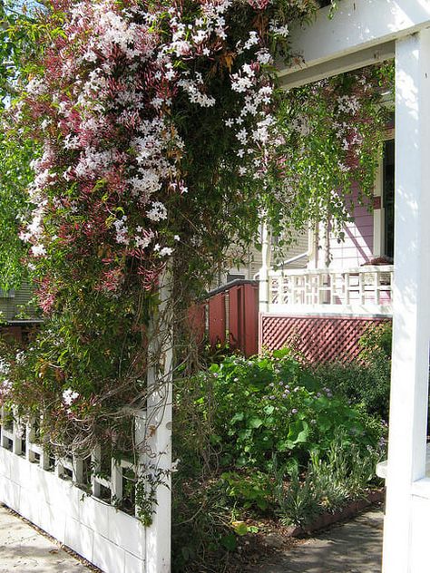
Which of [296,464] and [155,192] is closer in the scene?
[155,192]

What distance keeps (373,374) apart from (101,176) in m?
4.59

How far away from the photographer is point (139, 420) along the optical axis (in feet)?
9.58

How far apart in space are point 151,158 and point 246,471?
2864 millimetres

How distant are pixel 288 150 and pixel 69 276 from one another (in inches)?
63.8

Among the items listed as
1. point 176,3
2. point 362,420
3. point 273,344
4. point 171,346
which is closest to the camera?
point 176,3

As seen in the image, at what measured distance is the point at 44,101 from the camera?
272 cm

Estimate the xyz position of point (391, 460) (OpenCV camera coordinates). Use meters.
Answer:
(0.73, 0.71, 2.32)

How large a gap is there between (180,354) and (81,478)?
110 centimetres

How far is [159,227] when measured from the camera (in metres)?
2.54

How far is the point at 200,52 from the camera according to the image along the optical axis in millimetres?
2350

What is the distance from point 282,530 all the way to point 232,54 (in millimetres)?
2875

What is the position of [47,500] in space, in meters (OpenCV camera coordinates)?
(-1.11, 1.42, 3.73)

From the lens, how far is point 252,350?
976cm

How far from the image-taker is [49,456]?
12.0ft

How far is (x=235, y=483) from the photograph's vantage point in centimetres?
382

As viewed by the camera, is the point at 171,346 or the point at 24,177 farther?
the point at 24,177

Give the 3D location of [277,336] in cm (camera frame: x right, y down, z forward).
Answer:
(92, 74, 834)

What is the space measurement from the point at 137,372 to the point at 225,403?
2.02 meters

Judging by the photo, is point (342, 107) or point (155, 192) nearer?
point (155, 192)

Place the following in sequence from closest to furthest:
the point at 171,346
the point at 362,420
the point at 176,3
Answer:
1. the point at 176,3
2. the point at 171,346
3. the point at 362,420

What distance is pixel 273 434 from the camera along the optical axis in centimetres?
446

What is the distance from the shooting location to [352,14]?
2463 millimetres
